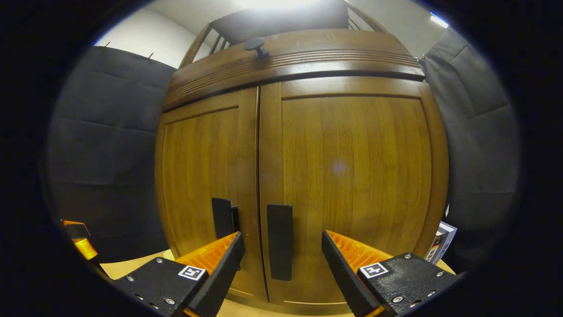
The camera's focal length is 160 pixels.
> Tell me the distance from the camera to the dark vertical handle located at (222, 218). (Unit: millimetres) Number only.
201
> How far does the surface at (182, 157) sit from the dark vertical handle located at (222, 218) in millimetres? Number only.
157
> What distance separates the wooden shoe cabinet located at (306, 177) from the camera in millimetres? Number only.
192
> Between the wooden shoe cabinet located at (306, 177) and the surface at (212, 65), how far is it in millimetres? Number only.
311
